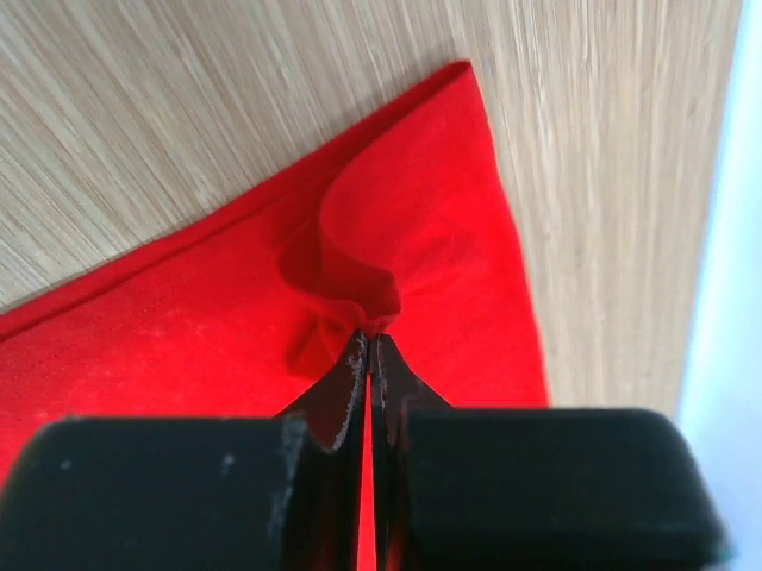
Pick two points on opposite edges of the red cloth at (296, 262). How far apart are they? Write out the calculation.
Actual size: about 19.5 cm
Opposite edges: (34, 300), (516, 232)
Size in pixels = sqrt((516 - 34)^2 + (300 - 232)^2) = 487 px
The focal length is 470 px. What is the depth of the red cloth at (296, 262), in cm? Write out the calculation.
Depth = focal length * actual size / size in pixels = 470 * 19.5 / 487 = 18.8 cm
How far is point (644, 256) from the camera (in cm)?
30.7
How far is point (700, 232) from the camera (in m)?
0.331
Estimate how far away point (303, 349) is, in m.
0.200
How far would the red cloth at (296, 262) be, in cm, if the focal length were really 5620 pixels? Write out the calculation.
Depth = focal length * actual size / size in pixels = 5620 * 19.5 / 487 = 225.0 cm
